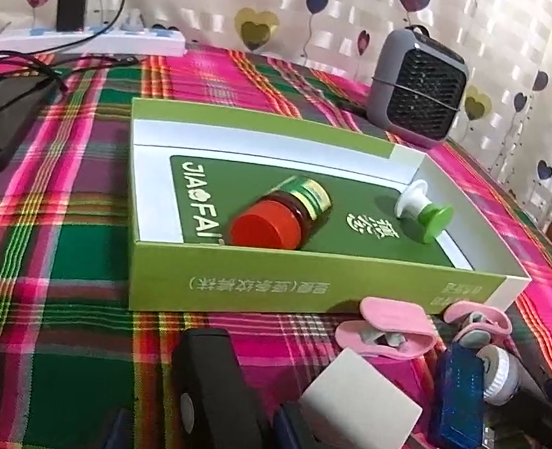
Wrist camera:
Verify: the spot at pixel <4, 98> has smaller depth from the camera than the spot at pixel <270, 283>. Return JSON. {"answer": false}
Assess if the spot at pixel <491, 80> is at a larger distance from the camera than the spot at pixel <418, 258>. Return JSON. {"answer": true}
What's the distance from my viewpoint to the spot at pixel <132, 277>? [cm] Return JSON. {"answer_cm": 13.0}
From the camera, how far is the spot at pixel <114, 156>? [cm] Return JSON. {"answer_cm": 23.0}
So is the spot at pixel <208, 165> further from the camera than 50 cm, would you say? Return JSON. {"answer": false}
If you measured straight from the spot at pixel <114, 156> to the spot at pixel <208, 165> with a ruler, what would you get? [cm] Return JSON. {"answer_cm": 6.0}
